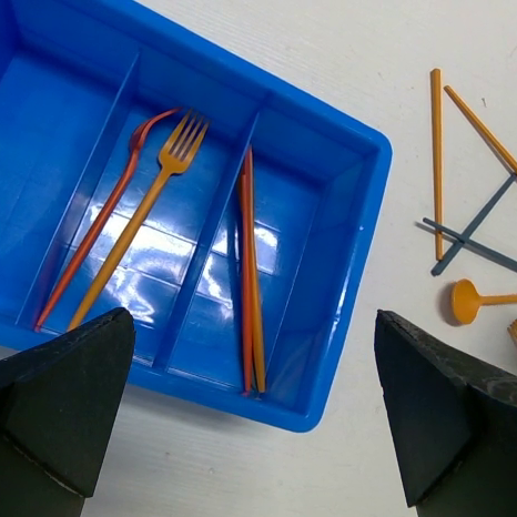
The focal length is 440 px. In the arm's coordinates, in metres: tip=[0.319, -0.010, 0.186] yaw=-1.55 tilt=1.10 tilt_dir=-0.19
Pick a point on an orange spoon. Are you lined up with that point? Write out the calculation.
Orange spoon: at (467, 300)
Going straight down, the gripper lands at: (180, 331)
Offset right in the picture ~ 0.262 m
Offset up in the picture ~ 0.033 m
Picture right, in the arm's axes = (cos(yaw), sin(yaw)) = (cos(-1.55), sin(-1.55)) = (0.021, -1.000)
Picture up, in the arm's axes = (-sin(yaw), cos(yaw)) = (1.000, 0.021)
Move = offset right * picture right + offset up * picture up = 0.262 * (0.021, -1.000) + 0.033 * (1.000, 0.021) = (0.039, -0.261) m
New position = tip + move = (0.319, -0.010) + (0.039, -0.261) = (0.358, -0.271) m
Length of the move = sqrt(0.039**2 + (-0.261)**2) = 0.264 m
Lined up (within 0.02 m)? 0.264 >= 0.02, so no
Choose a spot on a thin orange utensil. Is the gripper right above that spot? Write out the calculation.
Thin orange utensil: at (139, 135)
Going straight down, the gripper lands at: (180, 331)
Offset right in the picture ~ -0.030 m
Offset up in the picture ~ 0.136 m
Picture right, in the arm's axes = (cos(yaw), sin(yaw)) = (cos(-1.55), sin(-1.55)) = (0.021, -1.000)
Picture up, in the arm's axes = (-sin(yaw), cos(yaw)) = (1.000, 0.021)
Move = offset right * picture right + offset up * picture up = -0.030 * (0.021, -1.000) + 0.136 * (1.000, 0.021) = (0.135, 0.033) m
New position = tip + move = (0.319, -0.010) + (0.135, 0.033) = (0.454, 0.023) m
Length of the move = sqrt(0.135**2 + 0.033**2) = 0.139 m
Lined up (within 0.02 m)? 0.139 >= 0.02, so no
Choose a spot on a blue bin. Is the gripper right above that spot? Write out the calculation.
Blue bin: at (38, 89)
Going straight down, the gripper lands at: (180, 331)
Offset right in the picture ~ -0.098 m
Offset up in the picture ~ 0.163 m
Picture right, in the arm's axes = (cos(yaw), sin(yaw)) = (cos(-1.55), sin(-1.55)) = (0.021, -1.000)
Picture up, in the arm's axes = (-sin(yaw), cos(yaw)) = (1.000, 0.021)
Move = offset right * picture right + offset up * picture up = -0.098 * (0.021, -1.000) + 0.163 * (1.000, 0.021) = (0.161, 0.101) m
New position = tip + move = (0.319, -0.010) + (0.161, 0.101) = (0.480, 0.091) m
Length of the move = sqrt(0.161**2 + 0.101**2) = 0.190 m
Lined up (within 0.02 m)? 0.190 >= 0.02, so no
